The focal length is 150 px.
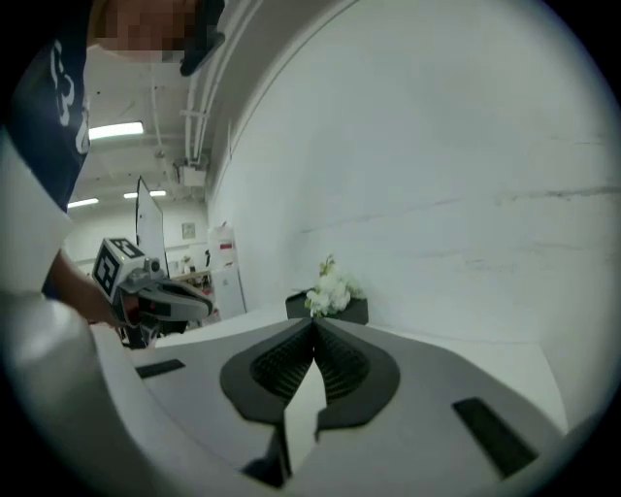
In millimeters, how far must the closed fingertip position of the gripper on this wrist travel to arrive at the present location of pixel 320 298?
281

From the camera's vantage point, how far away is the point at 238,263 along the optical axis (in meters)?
1.547

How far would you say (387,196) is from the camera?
33.3 cm

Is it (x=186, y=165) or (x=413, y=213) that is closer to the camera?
(x=413, y=213)

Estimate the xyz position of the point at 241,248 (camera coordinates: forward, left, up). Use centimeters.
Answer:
(137.8, 72.7, -3.4)

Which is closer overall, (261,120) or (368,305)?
(368,305)

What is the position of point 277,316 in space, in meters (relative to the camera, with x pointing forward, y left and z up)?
(0.520, 0.141, -0.273)

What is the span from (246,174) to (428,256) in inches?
50.24

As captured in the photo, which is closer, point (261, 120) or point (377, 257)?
point (377, 257)

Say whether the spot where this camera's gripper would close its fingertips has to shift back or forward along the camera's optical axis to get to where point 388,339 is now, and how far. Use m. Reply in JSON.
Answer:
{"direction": "back", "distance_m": 0.042}

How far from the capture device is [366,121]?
1.088 feet

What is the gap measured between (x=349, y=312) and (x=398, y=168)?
378mm

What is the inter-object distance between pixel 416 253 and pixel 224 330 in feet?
2.088

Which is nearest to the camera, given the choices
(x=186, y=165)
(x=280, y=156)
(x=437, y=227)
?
(x=437, y=227)

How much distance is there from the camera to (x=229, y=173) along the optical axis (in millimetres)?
1524

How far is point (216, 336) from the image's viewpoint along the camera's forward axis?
0.393m

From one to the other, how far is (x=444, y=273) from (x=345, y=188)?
342 mm

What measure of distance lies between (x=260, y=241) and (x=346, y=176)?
736 millimetres

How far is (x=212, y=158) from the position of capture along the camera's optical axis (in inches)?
100.29

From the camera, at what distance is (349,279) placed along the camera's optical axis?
1.438 feet

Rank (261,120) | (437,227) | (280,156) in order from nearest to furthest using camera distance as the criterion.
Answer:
(437,227)
(280,156)
(261,120)

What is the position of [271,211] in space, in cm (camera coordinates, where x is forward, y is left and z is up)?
(79.4, 24.0, 19.3)

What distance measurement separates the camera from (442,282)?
0.256 metres

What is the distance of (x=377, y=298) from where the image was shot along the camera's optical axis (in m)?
0.384

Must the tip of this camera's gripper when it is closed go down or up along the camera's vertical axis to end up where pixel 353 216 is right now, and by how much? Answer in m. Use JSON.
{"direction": "up", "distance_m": 0.136}

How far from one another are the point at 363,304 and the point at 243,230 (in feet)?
3.939

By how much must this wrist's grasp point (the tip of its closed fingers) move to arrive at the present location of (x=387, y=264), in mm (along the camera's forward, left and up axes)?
(248, -197, 4)
